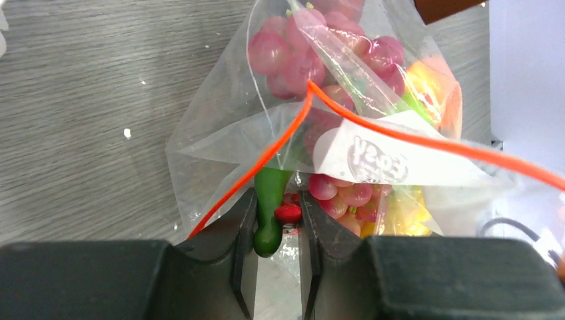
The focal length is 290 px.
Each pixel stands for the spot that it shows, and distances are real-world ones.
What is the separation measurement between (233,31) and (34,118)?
119 millimetres

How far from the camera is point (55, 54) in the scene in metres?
0.14

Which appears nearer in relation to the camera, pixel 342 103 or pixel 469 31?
pixel 342 103

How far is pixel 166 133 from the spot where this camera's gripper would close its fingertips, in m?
0.08

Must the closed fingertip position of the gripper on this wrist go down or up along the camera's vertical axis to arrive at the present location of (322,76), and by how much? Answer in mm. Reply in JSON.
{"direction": "up", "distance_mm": 54}

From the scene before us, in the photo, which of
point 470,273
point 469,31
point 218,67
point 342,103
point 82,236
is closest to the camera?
point 470,273

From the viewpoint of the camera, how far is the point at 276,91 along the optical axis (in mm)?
129

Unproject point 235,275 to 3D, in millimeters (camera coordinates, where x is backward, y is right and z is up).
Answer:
(-77, -13, -31)

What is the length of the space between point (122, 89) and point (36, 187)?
0.06 meters

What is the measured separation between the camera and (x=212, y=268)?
53 millimetres

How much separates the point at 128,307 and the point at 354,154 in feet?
0.32

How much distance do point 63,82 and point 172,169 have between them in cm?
6.8

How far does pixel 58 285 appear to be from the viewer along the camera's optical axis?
0.101ft

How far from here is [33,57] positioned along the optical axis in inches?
5.13

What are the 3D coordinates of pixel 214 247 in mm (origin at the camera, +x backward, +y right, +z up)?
(-75, -18, -23)

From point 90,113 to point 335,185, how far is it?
128 millimetres

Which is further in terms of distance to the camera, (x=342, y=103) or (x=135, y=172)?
(x=135, y=172)

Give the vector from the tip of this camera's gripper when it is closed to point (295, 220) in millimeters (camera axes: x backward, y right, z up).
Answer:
(30, 9, -6)

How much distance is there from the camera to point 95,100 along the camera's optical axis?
14.6 centimetres

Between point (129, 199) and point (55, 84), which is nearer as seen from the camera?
point (55, 84)

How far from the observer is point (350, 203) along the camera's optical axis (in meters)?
0.14

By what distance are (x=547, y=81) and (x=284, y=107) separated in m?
0.49

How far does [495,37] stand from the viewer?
44.1 centimetres

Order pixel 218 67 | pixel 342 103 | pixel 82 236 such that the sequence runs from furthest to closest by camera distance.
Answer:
pixel 218 67 > pixel 82 236 > pixel 342 103

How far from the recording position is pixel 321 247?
0.251 feet

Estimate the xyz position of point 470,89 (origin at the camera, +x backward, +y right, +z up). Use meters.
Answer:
(-0.412, 0.271, 0.102)

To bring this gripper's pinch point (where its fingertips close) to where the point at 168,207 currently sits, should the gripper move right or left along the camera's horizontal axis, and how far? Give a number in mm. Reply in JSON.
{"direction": "left", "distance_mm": 66}
